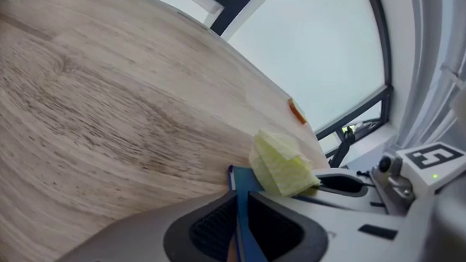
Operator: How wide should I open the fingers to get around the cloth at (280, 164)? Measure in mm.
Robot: 50 mm.
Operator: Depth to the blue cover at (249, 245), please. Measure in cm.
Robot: 9.6 cm.
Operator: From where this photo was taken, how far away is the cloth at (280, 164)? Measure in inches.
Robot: 4.3 in.
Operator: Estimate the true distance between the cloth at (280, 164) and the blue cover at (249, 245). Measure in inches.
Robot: 3.4 in.
